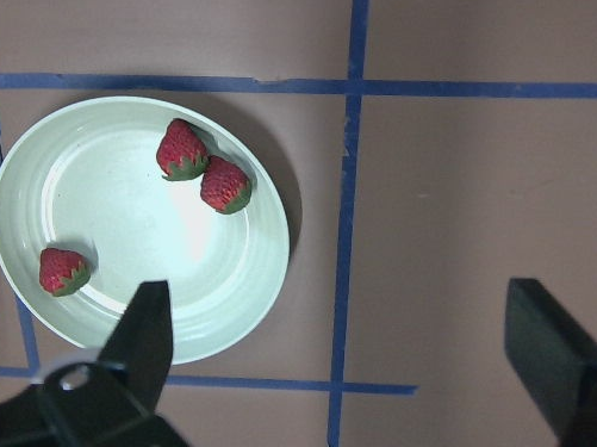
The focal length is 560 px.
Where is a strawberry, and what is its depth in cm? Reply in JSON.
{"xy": [228, 187], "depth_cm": 34.1}
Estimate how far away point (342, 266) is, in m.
0.391
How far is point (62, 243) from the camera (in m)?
0.388
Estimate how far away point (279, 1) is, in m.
0.330
